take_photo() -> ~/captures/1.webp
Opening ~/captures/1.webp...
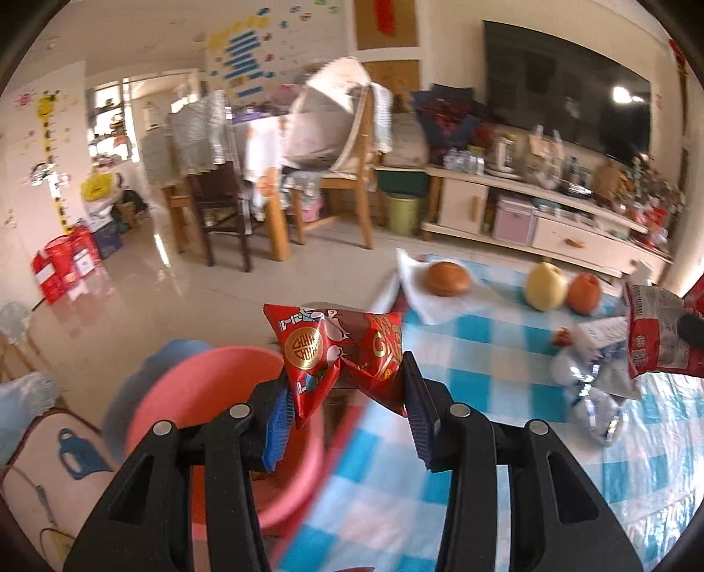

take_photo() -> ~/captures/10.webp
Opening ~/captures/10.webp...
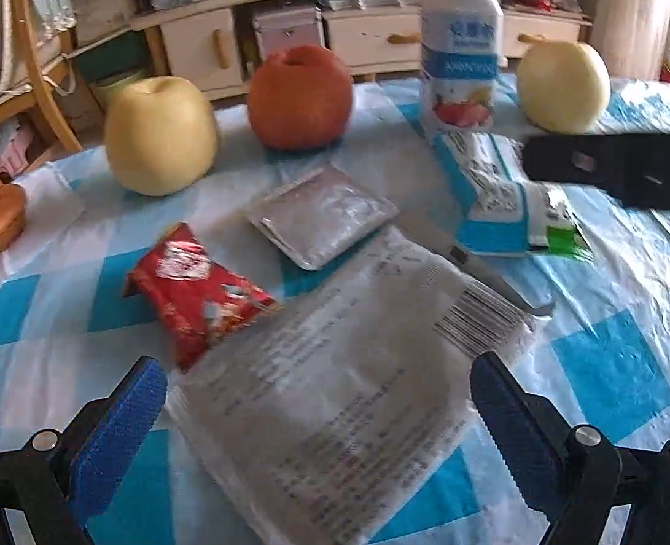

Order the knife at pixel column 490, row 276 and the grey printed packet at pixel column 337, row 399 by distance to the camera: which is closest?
The grey printed packet.

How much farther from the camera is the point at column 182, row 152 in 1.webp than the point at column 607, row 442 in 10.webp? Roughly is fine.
93 centimeters.

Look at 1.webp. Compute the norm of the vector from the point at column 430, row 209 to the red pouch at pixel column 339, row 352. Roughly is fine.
153 centimeters.

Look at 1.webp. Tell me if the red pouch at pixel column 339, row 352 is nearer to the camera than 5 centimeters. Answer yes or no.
No.

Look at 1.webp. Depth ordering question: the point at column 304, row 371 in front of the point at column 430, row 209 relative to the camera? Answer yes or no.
Yes.

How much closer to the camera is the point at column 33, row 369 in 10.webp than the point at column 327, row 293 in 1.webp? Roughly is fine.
108 centimeters.

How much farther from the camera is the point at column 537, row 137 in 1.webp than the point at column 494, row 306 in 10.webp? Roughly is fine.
87 centimeters.

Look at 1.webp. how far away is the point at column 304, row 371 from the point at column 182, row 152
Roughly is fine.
140 centimeters.

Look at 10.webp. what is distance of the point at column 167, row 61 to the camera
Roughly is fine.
108 centimeters.

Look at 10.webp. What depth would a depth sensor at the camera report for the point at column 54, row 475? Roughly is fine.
5 centimeters.

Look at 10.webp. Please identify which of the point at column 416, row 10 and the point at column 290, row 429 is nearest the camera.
The point at column 290, row 429.

